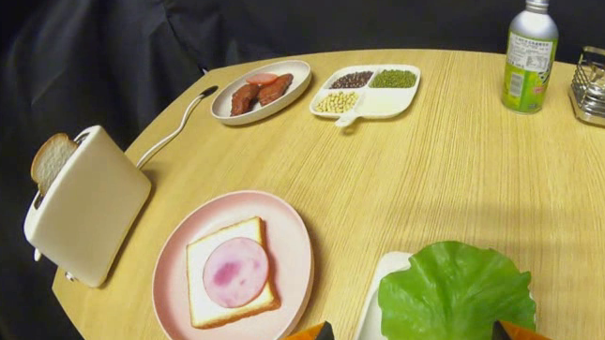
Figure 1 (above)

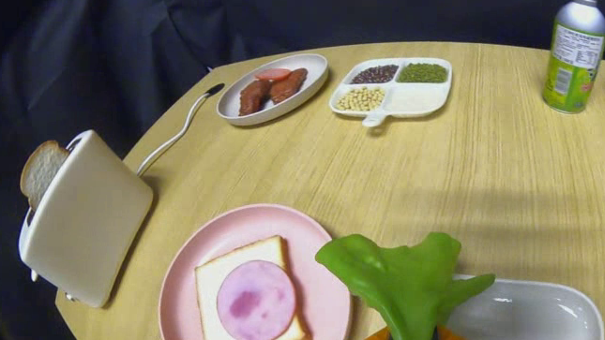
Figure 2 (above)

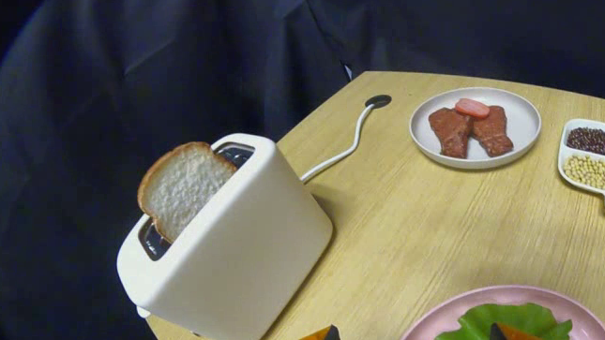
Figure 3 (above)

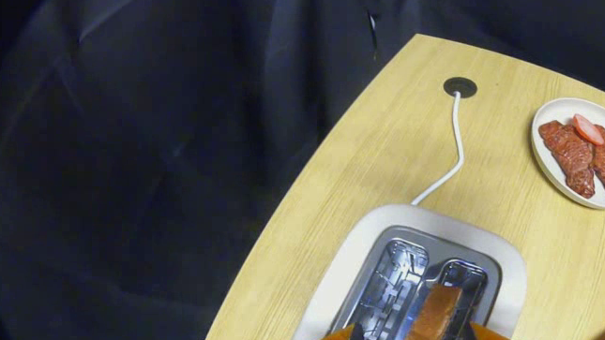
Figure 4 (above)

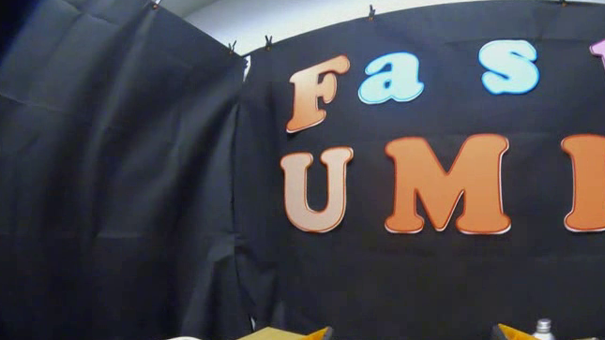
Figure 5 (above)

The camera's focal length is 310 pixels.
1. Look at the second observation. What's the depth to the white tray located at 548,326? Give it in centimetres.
The white tray located at 548,326 has a depth from the camera of 13.4 centimeters.
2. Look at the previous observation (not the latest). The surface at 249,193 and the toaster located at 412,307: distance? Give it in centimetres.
The straight-line distance between the surface at 249,193 and the toaster located at 412,307 is 76.2 centimeters.
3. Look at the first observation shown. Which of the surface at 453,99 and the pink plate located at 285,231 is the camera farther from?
Between the pink plate located at 285,231 and the surface at 453,99, the one that lies farther from the camera is the surface at 453,99.
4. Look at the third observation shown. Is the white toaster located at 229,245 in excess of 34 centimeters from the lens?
nope
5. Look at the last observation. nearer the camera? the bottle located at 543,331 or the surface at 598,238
Comparing the bottle located at 543,331 with the surface at 598,238, the nearer to the camera is the bottle located at 543,331.
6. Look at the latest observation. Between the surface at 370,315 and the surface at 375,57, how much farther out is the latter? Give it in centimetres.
With the surface at 370,315 set to zero depth, the surface at 375,57 sits at 22.2 centimeters.
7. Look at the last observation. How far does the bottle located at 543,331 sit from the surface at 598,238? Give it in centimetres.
In the real scene, the surface at 598,238 and the bottle located at 543,331 are separated by 40.0 centimeters, point to point.
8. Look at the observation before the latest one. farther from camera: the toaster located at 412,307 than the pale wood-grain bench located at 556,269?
nope
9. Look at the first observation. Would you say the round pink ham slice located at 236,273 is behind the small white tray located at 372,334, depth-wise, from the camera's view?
yep
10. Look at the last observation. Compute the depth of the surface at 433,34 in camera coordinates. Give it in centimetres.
The surface at 433,34 lies at roughly 98.1 centimeters from the camera.
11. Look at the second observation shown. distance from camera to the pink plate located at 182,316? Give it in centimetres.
The pink plate located at 182,316 is at a depth of 26.4 centimeters.
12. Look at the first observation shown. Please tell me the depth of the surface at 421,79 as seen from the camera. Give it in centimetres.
The distance between the lens and the surface at 421,79 is 47.6 centimeters.
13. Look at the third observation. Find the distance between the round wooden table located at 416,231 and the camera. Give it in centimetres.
Relative to the camera, the round wooden table located at 416,231 sits at a depth of 33.4 centimeters.
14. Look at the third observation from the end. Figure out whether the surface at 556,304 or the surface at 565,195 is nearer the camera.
Between the surface at 565,195 and the surface at 556,304, the one closer to the camera is the surface at 556,304.
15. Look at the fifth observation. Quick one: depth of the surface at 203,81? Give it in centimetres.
The surface at 203,81 lies at roughly 143.4 centimeters from the camera.
